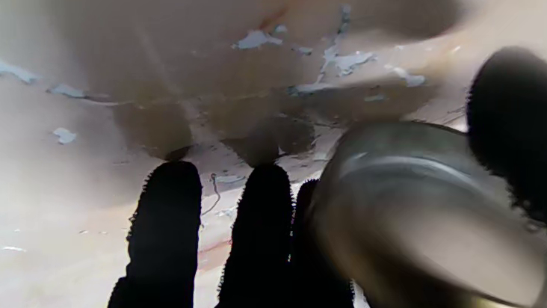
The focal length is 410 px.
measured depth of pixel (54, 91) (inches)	3.6
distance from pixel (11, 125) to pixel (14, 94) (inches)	0.5
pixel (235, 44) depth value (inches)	3.7
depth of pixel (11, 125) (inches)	3.8
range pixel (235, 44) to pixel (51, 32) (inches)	1.5
